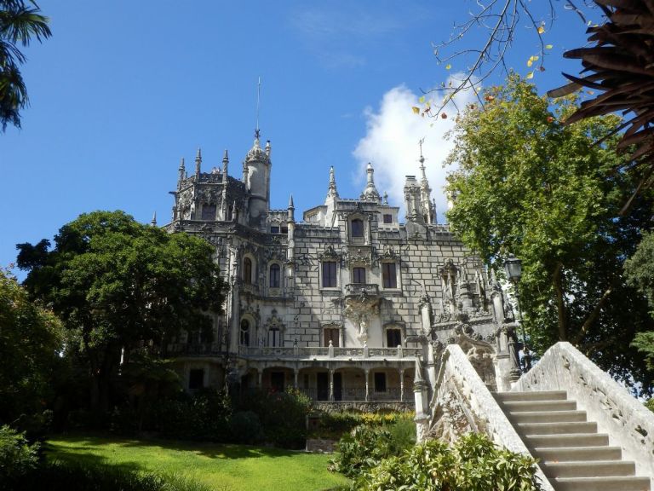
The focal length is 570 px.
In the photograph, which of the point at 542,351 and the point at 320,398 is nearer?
the point at 542,351

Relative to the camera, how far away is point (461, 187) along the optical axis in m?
27.1

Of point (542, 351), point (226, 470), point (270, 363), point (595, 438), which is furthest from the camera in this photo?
point (270, 363)

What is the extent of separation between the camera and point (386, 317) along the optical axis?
1430 inches

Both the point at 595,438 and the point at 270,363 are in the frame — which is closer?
the point at 595,438

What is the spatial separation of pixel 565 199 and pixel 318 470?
14.5 m

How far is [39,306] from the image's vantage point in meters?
20.4

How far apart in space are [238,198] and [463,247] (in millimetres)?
15839

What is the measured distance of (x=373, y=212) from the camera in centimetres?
3941

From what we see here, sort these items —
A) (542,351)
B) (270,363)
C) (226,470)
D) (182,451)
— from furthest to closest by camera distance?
(270,363), (542,351), (182,451), (226,470)

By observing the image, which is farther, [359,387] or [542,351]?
[359,387]

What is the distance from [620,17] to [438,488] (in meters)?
5.57

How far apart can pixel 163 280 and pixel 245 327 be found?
979 cm

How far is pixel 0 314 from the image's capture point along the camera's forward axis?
46.8 feet

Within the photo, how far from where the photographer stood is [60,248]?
27.1m

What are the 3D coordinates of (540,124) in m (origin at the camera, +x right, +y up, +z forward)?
(9.39, 5.34, 24.92)

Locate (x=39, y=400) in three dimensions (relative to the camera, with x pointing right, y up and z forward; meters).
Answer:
(-8.13, -4.37, 16.02)

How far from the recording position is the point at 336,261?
124 feet

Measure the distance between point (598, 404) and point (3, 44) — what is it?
1518cm

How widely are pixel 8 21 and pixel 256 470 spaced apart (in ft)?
46.7

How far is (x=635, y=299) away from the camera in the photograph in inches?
942

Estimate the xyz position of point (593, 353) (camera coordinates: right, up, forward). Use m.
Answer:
(12.14, -4.90, 25.73)

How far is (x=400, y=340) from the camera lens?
36.0m
